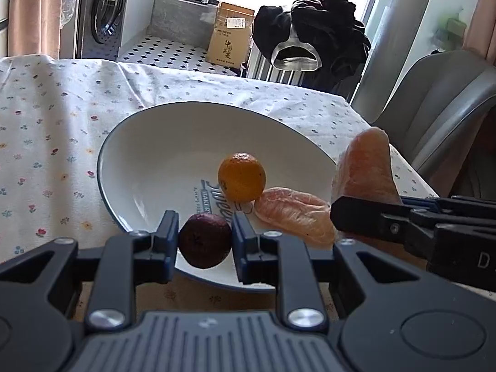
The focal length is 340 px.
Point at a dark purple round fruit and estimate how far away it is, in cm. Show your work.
Position in the image: (205, 240)
Endpoints: (205, 212), (205, 269)
Size in pixels = 269 - 212 = 57 px
Actual size ≈ 2.3 cm
Depth = focal length · actual size / size in pixels = 340 · 2.3 / 57 = 13.7 cm
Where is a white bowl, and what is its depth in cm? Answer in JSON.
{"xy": [160, 163], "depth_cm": 28.3}
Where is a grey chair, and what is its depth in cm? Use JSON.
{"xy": [439, 103], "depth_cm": 94.3}
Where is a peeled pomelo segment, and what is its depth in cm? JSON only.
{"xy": [295, 211], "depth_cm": 24.8}
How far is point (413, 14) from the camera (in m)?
1.040
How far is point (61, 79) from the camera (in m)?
0.366
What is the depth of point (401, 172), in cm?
38.9
